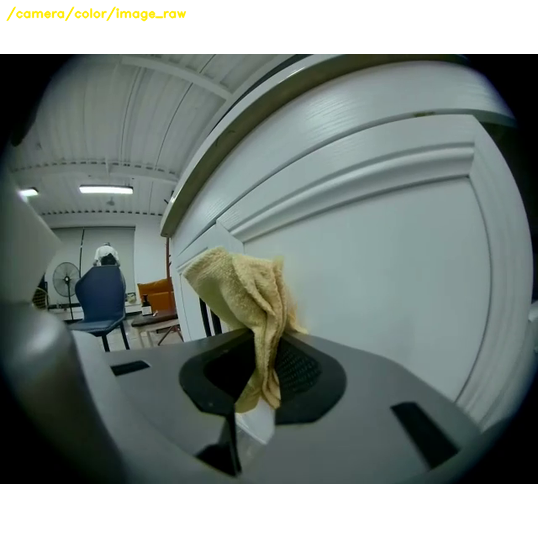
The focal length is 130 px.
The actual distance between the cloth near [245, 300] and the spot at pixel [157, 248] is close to 4400 millimeters.
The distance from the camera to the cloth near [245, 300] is 87 millimeters.
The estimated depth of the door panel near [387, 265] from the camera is 58 millimeters.
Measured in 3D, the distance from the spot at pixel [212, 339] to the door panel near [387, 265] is 119 millimeters.
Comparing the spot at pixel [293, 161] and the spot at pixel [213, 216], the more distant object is the spot at pixel [213, 216].
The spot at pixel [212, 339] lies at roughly 75 millimeters from the camera.
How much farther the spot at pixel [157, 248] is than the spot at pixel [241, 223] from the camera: 2862 millimeters.
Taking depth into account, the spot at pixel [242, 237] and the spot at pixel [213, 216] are 79 millimeters apart.
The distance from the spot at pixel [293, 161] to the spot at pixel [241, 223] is 79 millimeters.
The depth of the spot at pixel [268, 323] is 92 millimeters.
